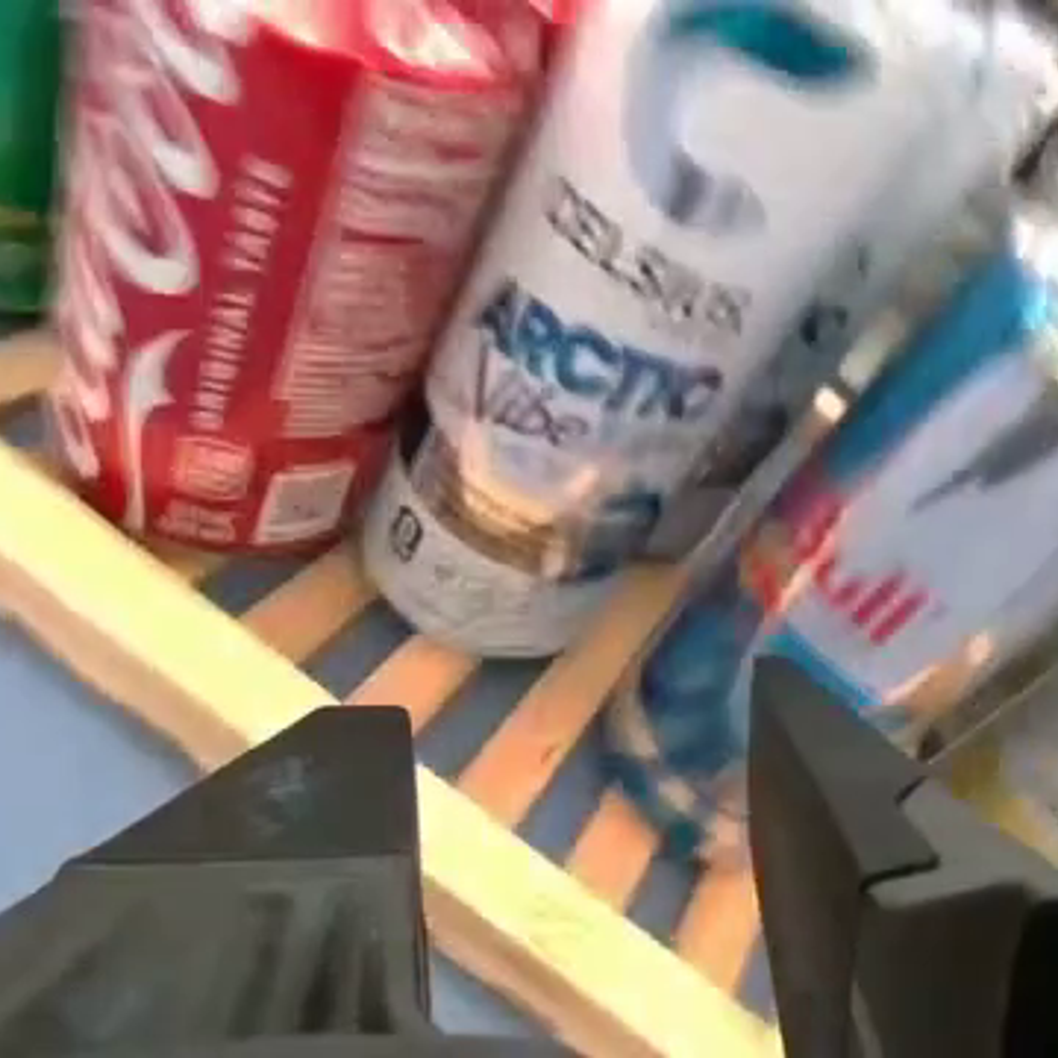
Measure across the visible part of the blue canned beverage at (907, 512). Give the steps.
Physical size ≈ 4.8 cm
Opposite edges: (824, 444), (1044, 626)
Apparent size = sqrt((1044 - 824)^2 + (626 - 444)^2) = 286 px
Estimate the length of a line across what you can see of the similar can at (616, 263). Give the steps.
Physical size ≈ 5.0 cm
Opposite edges: (512, 186), (760, 370)
Apparent size = sqrt((760 - 512)^2 + (370 - 186)^2) = 309 px
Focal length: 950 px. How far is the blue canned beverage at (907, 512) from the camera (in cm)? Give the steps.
Distance = focal length * physical size / apparent size = 950 * 4.8 / 286 = 15.9 cm
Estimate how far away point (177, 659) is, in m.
0.16
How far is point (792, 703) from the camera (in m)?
0.09
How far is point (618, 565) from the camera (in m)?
0.19
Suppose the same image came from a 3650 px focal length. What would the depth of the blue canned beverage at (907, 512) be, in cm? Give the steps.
Distance = focal length * physical size / apparent size = 3650 * 4.8 / 286 = 61.3 cm
